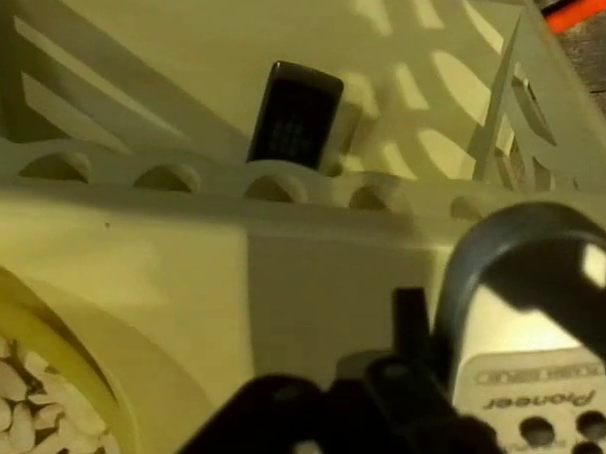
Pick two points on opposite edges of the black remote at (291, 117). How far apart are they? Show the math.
Physical size ≈ 5.3 cm
Edges: (260, 109), (330, 128)
Size in the image = √((330 - 260)² + (128 - 109)²) = 73 px
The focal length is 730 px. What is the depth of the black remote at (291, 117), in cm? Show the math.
Depth = focal length · physical size / size in the image = 730 · 5.3 / 73 = 53.0 cm
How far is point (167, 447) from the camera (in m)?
0.268
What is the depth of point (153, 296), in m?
0.228
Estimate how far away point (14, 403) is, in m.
0.248
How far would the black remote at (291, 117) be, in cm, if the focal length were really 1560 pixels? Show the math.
Depth = focal length · physical size / size in the image = 1560 · 5.3 / 73 = 113.3 cm
